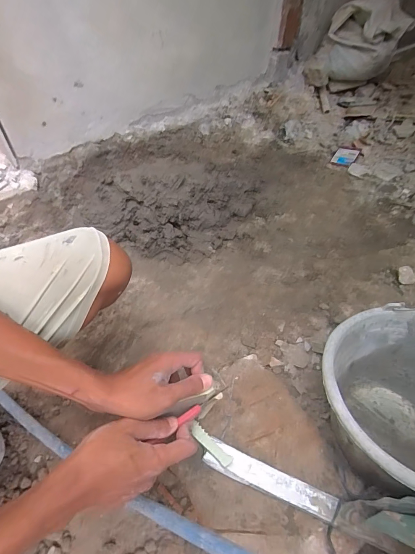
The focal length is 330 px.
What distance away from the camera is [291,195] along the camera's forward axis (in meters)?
1.06

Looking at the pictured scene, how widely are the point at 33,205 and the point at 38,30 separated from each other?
0.45 metres

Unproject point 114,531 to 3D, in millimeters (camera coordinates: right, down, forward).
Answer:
(-130, 354, 464)

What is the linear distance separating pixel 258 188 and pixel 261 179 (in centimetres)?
4.1

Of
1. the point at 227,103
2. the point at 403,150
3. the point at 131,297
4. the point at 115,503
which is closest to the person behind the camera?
the point at 115,503

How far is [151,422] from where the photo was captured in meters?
0.39

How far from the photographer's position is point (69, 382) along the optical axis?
0.35 meters

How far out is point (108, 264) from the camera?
16.93 inches

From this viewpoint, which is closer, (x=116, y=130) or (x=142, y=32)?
(x=142, y=32)

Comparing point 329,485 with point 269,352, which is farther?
point 269,352

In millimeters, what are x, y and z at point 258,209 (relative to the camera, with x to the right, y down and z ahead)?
(154, -202, 1001)

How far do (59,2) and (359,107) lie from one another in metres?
1.20

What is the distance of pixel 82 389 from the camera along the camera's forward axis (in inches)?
14.14

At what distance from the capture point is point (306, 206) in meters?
1.03

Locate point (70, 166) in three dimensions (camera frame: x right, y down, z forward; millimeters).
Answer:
(-421, -340, 1021)

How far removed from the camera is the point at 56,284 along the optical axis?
39.7cm

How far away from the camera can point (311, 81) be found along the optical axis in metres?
1.46

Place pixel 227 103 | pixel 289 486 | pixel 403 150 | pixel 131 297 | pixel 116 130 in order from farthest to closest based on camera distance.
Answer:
pixel 227 103 → pixel 403 150 → pixel 116 130 → pixel 131 297 → pixel 289 486

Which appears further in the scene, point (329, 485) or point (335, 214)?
point (335, 214)

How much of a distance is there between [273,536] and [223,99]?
140.2 centimetres

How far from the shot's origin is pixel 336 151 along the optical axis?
1.24 meters

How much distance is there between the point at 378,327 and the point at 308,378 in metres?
0.16

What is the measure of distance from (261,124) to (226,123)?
14.8 centimetres
